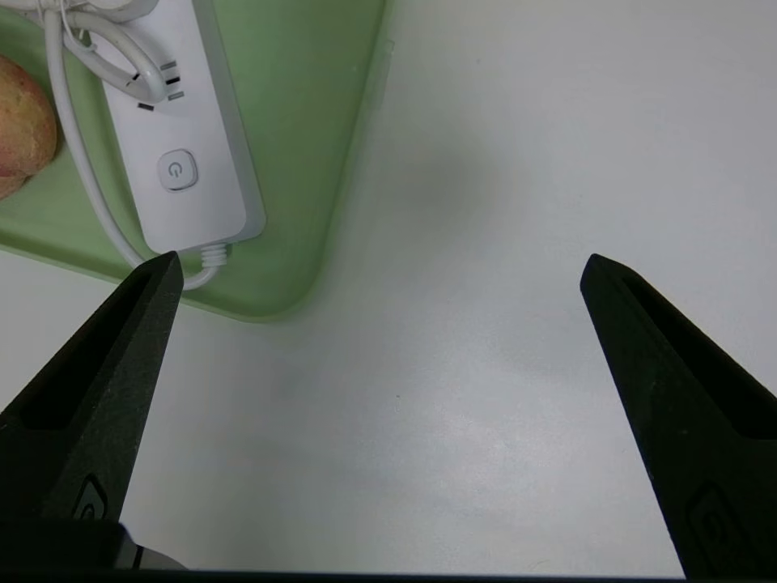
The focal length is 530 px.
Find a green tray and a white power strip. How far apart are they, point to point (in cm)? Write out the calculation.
Green tray: pixel (299, 43), depth ≈ 24.0 cm
White power strip: pixel (180, 134), depth ≈ 22.2 cm
Difference across the image ≈ 6.9 cm
Depth difference = 24.0 - 22.2 = 1.8 cm
Distance = √(difference across the image² + depth difference²) = √(6.9² + 1.8²) = 7.1 cm
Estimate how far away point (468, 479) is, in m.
0.252
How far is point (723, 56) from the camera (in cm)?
21.5
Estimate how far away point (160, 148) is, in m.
0.224
